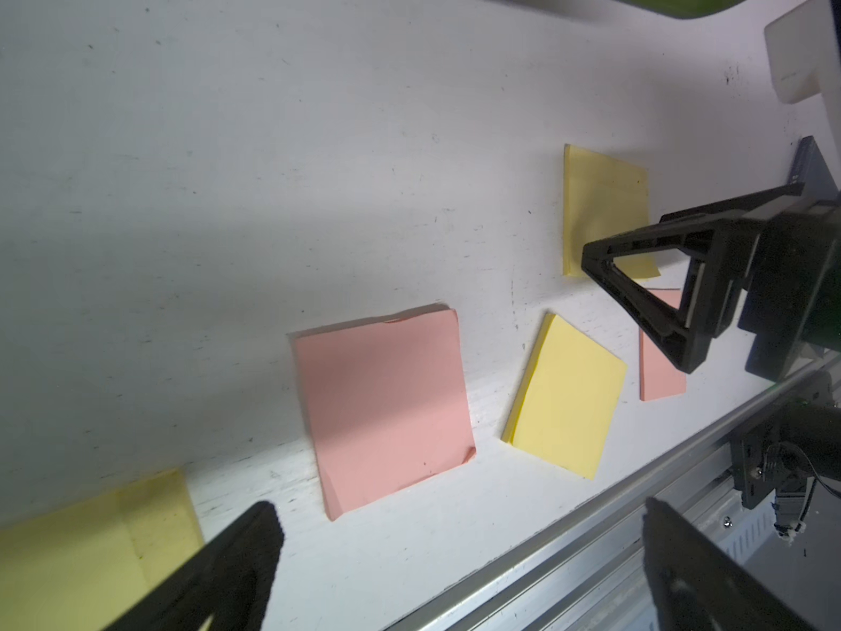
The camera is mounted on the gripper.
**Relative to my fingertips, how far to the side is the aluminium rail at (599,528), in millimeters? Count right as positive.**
90

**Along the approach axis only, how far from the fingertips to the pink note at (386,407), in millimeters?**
72

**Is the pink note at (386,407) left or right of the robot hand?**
left

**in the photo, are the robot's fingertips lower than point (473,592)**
no

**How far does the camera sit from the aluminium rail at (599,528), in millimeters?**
247

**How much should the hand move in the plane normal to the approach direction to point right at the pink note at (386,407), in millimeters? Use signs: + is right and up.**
-39, -25

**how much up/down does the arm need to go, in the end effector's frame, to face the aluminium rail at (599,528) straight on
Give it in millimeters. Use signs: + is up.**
-146

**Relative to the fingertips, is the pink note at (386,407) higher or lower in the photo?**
higher

